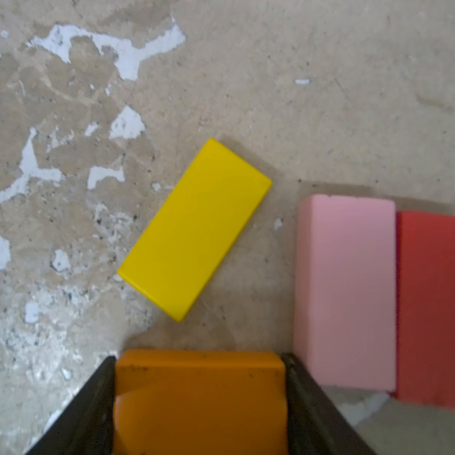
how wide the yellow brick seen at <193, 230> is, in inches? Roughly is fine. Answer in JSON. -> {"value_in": 1}
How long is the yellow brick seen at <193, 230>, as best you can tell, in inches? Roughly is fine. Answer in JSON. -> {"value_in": 2}
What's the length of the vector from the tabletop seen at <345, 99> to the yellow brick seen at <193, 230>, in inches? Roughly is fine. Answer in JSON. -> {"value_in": 3}
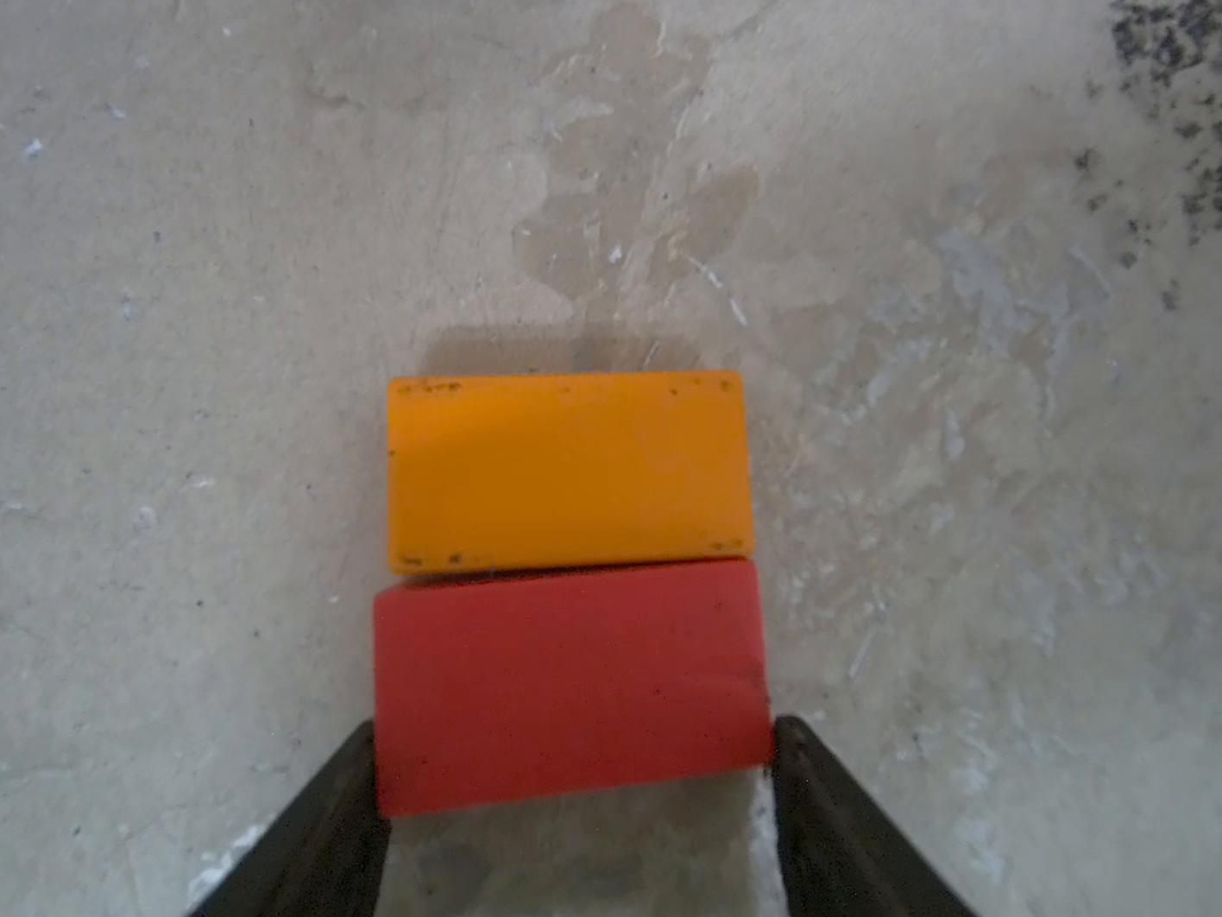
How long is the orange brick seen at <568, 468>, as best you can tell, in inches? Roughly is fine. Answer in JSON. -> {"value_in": 2}
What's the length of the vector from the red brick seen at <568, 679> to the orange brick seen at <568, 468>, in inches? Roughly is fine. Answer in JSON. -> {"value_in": 1}
